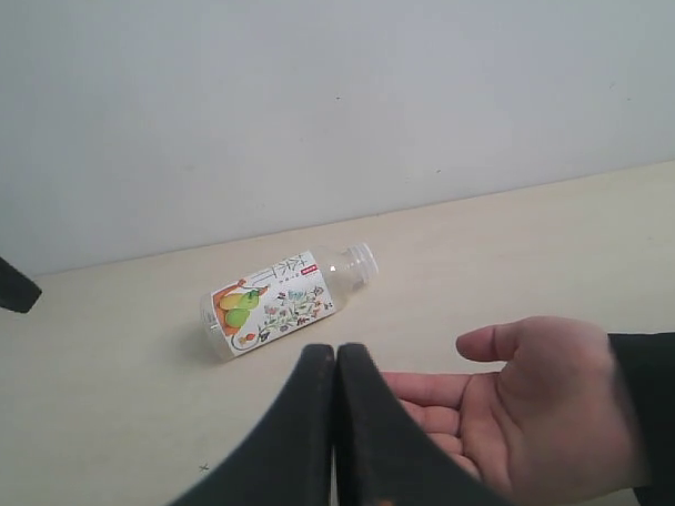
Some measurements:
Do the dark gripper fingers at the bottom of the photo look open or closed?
The gripper looks closed, with its two dark fingers together.
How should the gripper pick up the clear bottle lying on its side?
Grip gently across its body.
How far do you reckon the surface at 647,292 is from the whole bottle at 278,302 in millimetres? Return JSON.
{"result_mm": 288}
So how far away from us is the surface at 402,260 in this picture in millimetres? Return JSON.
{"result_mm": 534}
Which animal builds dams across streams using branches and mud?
Beavers build dams across streams using branches and mud.
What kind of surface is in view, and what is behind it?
It is a plain, light beige surface with a pale wall behind it.
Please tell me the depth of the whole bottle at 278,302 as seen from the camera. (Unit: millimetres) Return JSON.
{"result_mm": 480}
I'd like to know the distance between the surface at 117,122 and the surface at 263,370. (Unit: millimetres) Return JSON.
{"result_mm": 336}
